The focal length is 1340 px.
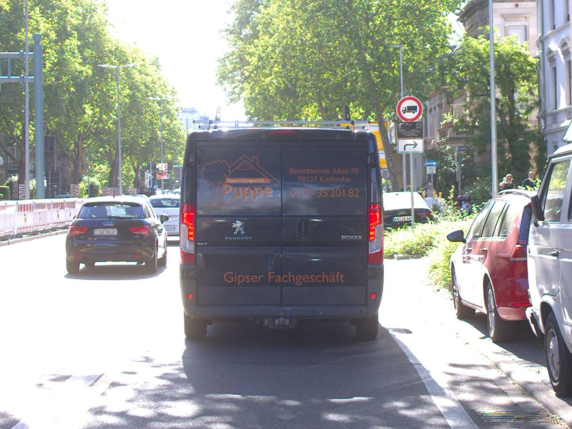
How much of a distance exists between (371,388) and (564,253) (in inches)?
76.2

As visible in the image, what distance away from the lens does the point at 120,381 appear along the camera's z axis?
426 inches

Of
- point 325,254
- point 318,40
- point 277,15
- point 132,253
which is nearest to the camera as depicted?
point 325,254

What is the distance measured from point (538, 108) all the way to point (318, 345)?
56.0 m

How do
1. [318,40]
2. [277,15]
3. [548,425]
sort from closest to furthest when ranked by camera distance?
1. [548,425]
2. [318,40]
3. [277,15]

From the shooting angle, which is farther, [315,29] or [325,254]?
[315,29]

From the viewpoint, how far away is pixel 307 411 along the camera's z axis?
9272 mm

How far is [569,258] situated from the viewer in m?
9.21

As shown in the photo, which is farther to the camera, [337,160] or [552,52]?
[552,52]

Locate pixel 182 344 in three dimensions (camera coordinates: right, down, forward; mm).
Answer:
(-1038, 1294, 13432)

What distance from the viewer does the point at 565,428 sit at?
8857 mm

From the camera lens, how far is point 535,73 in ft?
220

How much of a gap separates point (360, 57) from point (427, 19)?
15.2 ft

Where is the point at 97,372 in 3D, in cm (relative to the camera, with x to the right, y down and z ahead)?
(-160, 133, 1138)

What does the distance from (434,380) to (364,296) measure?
192 centimetres

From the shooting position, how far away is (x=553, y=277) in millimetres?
9871

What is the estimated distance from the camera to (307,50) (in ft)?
220

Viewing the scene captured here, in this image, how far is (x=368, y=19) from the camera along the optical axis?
64.2 m

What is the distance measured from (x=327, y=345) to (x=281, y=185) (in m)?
1.77

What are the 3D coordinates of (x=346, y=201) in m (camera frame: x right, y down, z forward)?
(0.57, -0.12, 12.74)

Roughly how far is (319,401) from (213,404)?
0.81 metres

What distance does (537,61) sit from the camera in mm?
68846

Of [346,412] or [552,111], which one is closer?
[346,412]
